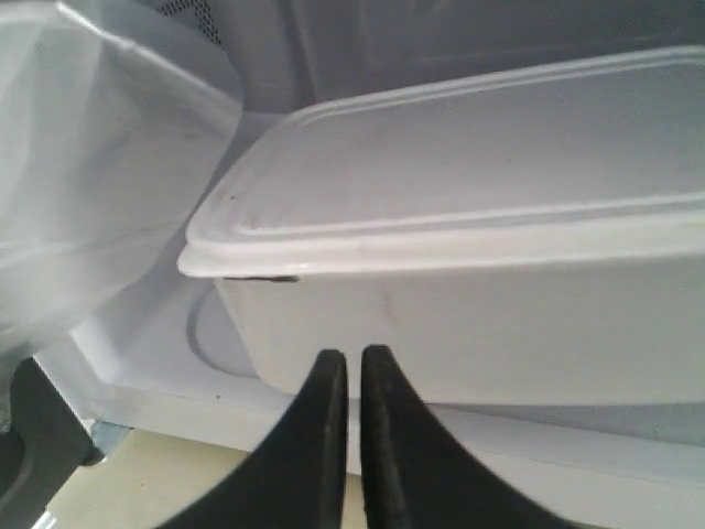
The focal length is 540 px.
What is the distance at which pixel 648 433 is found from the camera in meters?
0.164

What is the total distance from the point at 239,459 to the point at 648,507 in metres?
0.156

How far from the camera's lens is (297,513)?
6.2 centimetres

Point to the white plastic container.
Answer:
[474,319]

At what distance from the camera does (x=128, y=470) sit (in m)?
0.243

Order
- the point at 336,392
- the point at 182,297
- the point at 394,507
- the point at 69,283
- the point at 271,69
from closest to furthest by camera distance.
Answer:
the point at 394,507 → the point at 336,392 → the point at 69,283 → the point at 182,297 → the point at 271,69

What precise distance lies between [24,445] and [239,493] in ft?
0.612

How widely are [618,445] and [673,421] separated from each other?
0.019 metres

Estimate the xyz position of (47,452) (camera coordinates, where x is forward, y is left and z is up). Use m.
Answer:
(0.218, 0.120, -0.084)

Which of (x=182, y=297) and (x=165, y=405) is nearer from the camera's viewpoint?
(x=165, y=405)

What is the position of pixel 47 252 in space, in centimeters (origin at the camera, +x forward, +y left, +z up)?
(13.4, 7.4, -0.3)

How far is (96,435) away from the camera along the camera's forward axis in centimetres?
23.8

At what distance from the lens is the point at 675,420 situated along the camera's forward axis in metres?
0.165

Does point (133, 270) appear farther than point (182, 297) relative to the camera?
No

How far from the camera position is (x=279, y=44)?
39.2 cm

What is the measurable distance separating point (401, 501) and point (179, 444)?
0.214 metres

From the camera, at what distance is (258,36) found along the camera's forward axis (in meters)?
0.386

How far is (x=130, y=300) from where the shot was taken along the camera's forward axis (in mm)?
245
